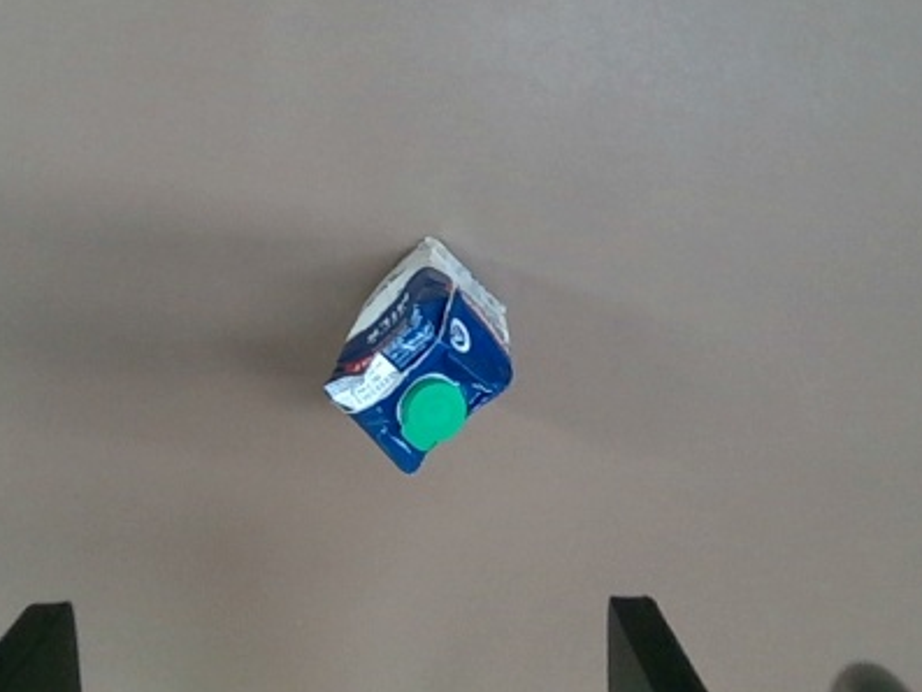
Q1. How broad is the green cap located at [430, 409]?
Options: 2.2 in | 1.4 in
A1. 1.4 in

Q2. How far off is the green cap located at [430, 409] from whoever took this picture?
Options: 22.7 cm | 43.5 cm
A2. 43.5 cm

